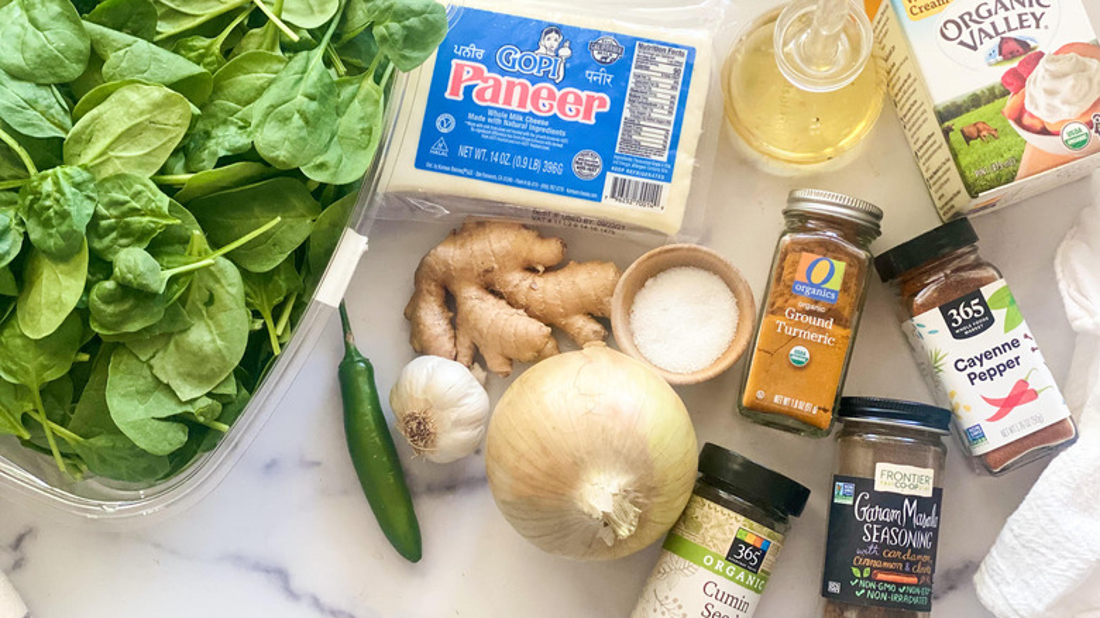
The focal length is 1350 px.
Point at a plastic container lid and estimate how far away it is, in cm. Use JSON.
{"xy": [753, 480], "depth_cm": 56.7}
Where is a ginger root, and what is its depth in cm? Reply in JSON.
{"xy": [504, 295], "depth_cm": 62.1}
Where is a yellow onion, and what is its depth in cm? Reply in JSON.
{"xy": [590, 453], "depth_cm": 53.9}
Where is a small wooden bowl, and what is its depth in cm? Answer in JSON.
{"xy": [673, 261], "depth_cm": 60.2}
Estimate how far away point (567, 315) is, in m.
0.612
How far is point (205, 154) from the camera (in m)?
0.530
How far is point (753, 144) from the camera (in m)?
0.606
